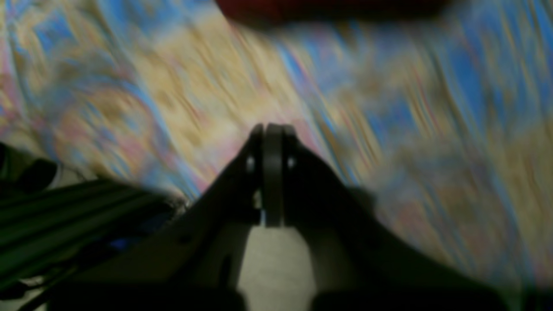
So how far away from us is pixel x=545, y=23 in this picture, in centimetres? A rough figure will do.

15 cm

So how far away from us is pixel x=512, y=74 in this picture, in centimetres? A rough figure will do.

15 cm

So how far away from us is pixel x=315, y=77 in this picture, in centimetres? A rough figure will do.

16 cm

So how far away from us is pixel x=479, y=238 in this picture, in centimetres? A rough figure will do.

16 cm

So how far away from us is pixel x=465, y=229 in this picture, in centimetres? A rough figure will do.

16 cm

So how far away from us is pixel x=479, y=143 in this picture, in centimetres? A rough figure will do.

16 cm

